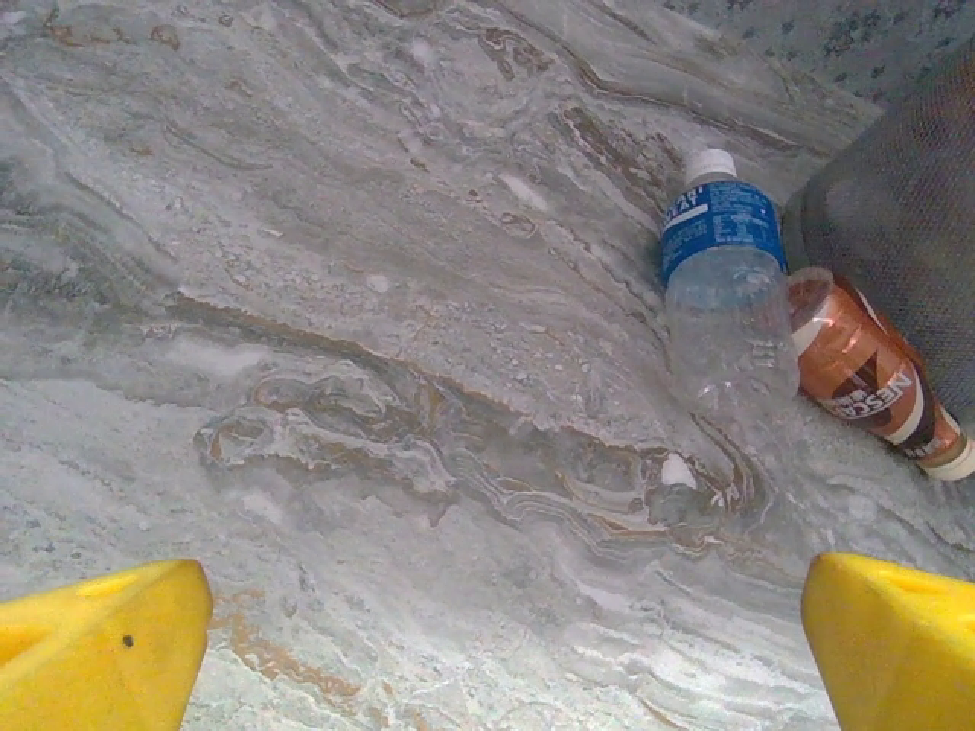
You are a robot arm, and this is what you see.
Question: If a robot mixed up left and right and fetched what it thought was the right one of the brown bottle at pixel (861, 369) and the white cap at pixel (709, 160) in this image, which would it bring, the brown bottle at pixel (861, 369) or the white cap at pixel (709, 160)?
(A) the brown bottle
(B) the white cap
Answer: B

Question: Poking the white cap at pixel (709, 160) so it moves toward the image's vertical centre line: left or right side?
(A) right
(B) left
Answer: A

